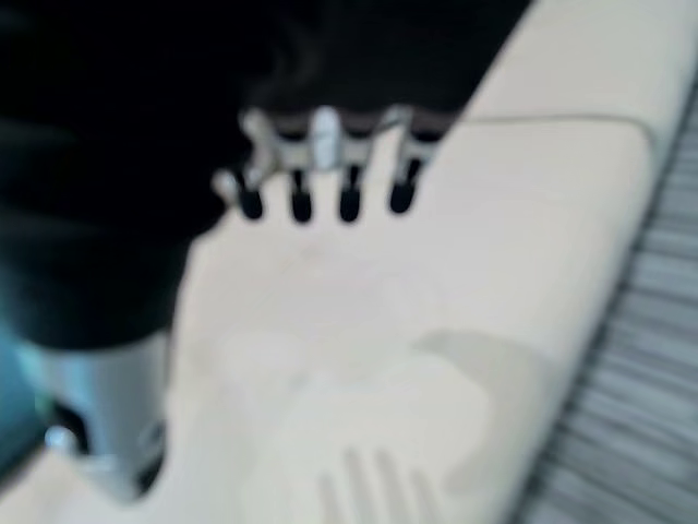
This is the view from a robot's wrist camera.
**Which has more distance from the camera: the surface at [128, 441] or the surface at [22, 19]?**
the surface at [128, 441]

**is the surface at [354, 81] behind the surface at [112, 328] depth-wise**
no

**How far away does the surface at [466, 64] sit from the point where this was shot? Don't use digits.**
sixty-five millimetres

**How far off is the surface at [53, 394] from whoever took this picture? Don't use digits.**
ninety-eight millimetres

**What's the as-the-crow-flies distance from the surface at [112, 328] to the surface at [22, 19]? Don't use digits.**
sixty-seven millimetres

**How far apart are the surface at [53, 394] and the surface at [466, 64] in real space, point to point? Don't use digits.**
one hundred thirty-two millimetres

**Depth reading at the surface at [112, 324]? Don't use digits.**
eighty-nine millimetres

